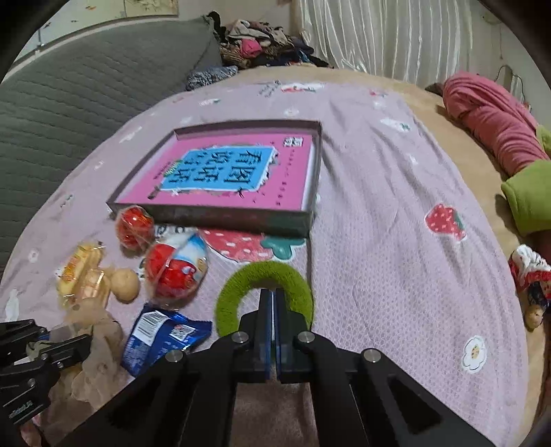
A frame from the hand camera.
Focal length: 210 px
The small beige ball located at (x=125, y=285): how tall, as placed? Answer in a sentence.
It's 20mm tall.
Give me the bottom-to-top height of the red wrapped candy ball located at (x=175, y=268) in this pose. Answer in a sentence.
It's 47mm tall.
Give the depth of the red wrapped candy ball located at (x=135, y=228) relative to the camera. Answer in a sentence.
The depth is 190mm.
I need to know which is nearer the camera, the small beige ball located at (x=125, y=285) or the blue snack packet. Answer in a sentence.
The blue snack packet is in front.
